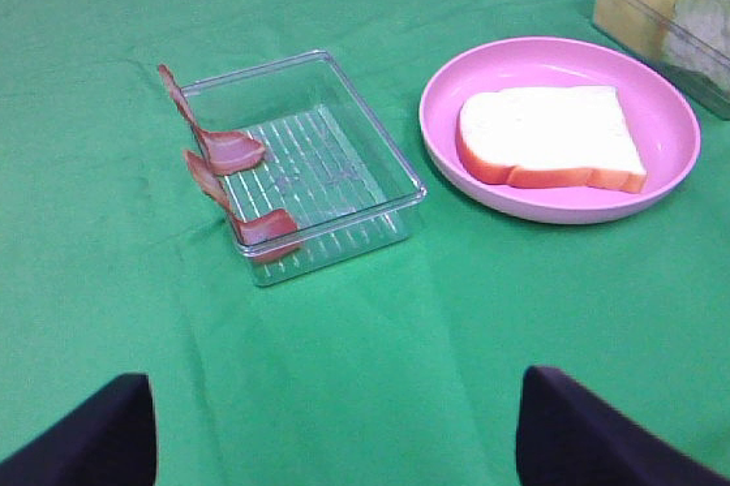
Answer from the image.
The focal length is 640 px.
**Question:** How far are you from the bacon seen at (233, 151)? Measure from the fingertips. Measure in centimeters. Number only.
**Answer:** 43.2

